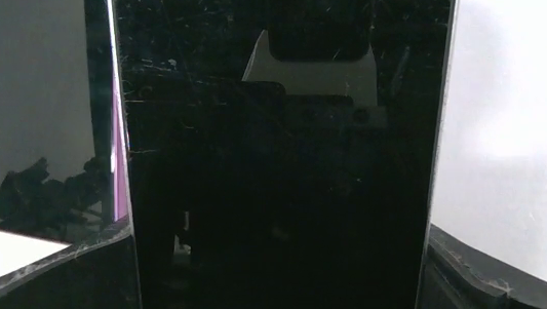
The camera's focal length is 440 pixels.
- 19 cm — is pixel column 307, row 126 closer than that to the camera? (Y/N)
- Y.
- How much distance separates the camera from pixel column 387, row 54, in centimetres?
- Approx. 8.3 cm.
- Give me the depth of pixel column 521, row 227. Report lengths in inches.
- Approx. 5.6 in.
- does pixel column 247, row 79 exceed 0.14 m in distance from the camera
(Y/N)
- N.
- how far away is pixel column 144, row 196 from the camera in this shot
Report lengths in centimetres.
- Approx. 9.6 cm.
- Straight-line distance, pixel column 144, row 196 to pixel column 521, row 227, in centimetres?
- Approx. 12.0 cm.
